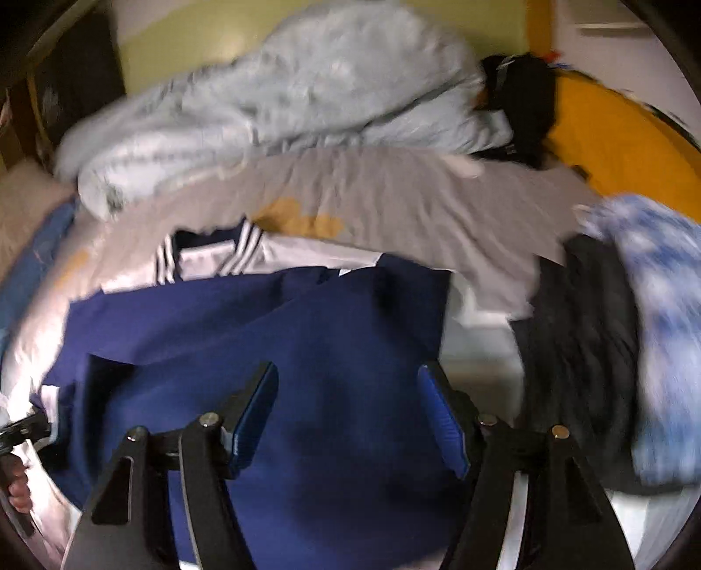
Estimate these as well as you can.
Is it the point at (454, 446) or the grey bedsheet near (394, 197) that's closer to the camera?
Between the point at (454, 446) and the grey bedsheet near (394, 197), the one that comes first in depth is the point at (454, 446).
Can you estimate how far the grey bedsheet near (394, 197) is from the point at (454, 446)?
The point at (454, 446) and the grey bedsheet near (394, 197) are 32.9 cm apart.
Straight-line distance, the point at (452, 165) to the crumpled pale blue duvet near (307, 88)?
The straight-line distance between the point at (452, 165) and the crumpled pale blue duvet near (307, 88) is 29.1 cm.
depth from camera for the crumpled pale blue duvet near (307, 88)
From the viewpoint of this photo, the crumpled pale blue duvet near (307, 88) is 37.2 cm away.
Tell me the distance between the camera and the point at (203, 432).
The point at (203, 432) has a depth from the camera of 6.4 cm.
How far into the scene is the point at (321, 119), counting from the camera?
The camera is separated from the point at (321, 119) by 40.2 cm.
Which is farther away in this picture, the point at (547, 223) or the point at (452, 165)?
Between the point at (547, 223) and the point at (452, 165), the greater distance from the camera belongs to the point at (452, 165).
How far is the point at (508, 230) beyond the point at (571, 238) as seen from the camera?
The point at (508, 230) is farther from the camera than the point at (571, 238) by 12.8 cm.
